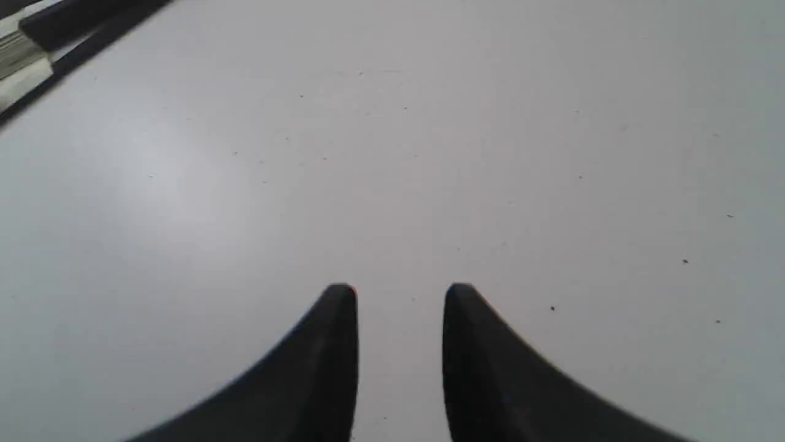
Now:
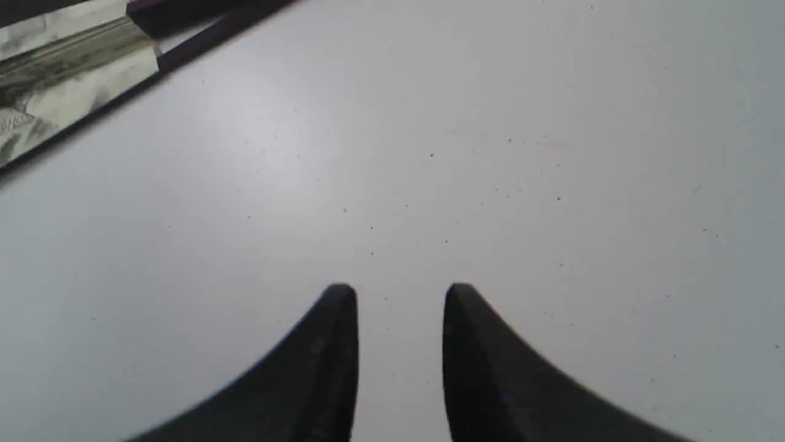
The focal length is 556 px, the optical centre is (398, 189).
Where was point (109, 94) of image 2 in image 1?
[8, 102]
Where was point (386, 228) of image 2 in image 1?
[270, 164]
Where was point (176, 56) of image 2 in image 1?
[68, 60]
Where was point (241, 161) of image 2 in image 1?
[136, 136]
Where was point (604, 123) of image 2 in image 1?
[428, 53]
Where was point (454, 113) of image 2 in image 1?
[313, 65]
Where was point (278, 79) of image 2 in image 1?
[161, 64]
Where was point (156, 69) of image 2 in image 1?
[49, 74]
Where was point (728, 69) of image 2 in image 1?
out of view
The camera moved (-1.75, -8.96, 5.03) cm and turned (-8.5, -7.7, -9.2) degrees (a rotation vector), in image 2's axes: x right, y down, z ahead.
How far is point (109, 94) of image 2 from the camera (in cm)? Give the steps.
In image 1: (8, 102)
Lens distortion: small
Corrected for the turn = (8, 102) rotated by (8.5, 7.7, 9.2) degrees = (121, -29)
Shift in y = -29 − 94 = -123 px
Pixels from centre = -29 − 189 = -218 px
Depth = (focal length × move down − pixels from centre × move ahead) / shift = (556 × (-8.96) − (-218) × 5.03) / (-123) = (-4981.76 − (-1096.54)) / (-123) = -3885.22 / (-123) = 31.6 cm
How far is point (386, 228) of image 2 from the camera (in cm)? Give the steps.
In image 1: (270, 164)
Lens distortion: small
Corrected for the turn = (270, 164) rotated by (8.5, 7.7, 9.2) degrees = (357, 67)
Shift in y = 67 − 228 = -161 px
Pixels from centre = 67 − 189 = -122 px
Depth = (focal length × move down − pixels from centre × move ahead) / shift = (556 × (-8.96) − (-122) × 5.03) / (-161) = (-4981.76 − (-613.66)) / (-161) = -4368.1 / (-161) = 27.1 cm
